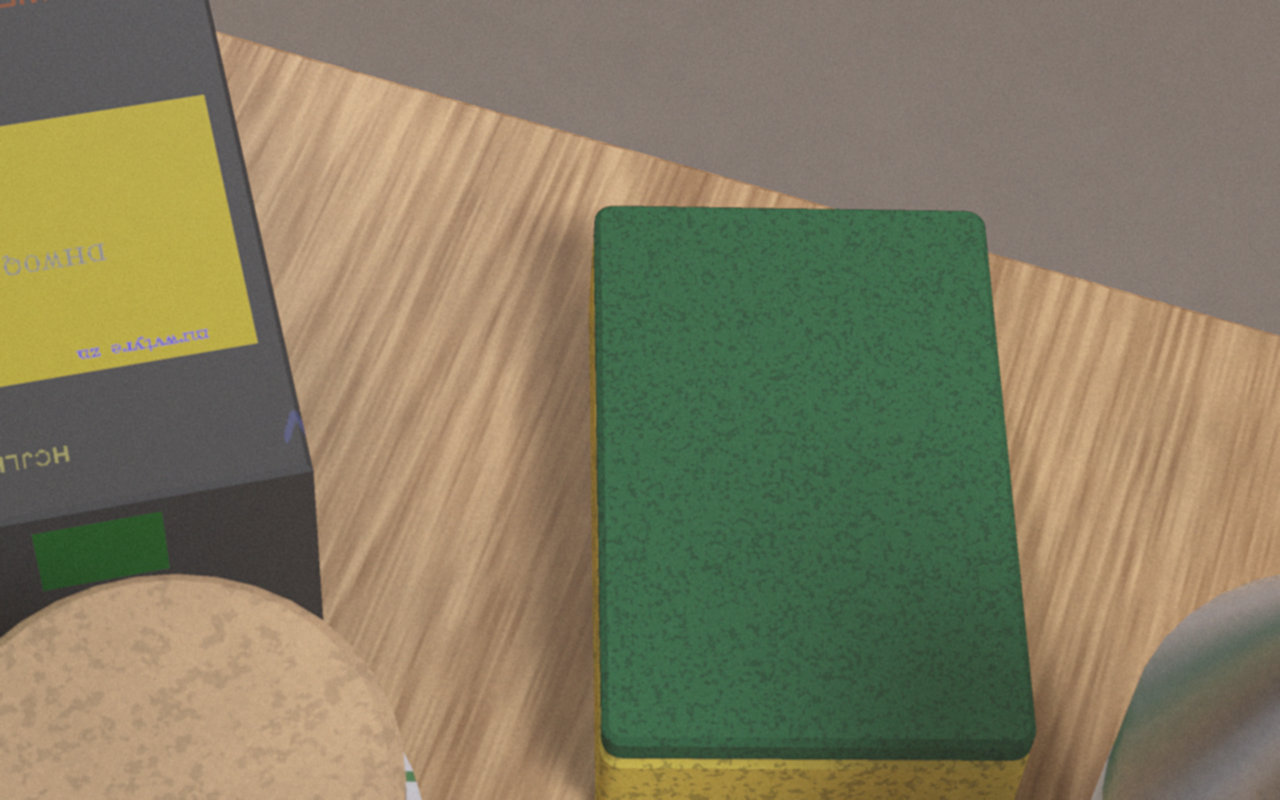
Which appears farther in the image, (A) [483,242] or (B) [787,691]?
(A) [483,242]

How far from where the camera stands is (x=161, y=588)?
1.233ft

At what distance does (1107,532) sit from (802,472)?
0.060 meters

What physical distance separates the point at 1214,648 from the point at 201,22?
19.2 cm

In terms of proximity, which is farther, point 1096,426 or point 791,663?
point 1096,426

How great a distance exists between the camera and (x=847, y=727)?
0.456 meters

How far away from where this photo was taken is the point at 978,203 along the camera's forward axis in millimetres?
1360

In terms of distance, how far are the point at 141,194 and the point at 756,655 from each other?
0.112m

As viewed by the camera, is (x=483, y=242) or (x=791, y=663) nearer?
(x=791, y=663)

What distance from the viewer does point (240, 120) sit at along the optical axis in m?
0.547

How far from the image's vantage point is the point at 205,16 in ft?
1.541

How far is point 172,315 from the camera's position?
43.9 centimetres

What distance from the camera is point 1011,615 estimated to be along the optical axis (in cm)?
46.8

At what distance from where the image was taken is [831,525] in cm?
47.5

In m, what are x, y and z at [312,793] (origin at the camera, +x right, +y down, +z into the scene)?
(-0.038, 0.046, 0.362)

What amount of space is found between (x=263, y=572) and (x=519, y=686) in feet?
0.190

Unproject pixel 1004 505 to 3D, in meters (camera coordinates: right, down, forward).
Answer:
(0.056, 0.016, 0.478)

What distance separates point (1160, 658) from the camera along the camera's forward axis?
1.214ft

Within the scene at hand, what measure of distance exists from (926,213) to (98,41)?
0.136m

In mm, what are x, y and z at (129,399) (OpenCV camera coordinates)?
(-71, 0, 431)

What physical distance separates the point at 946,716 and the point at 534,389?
10.0cm
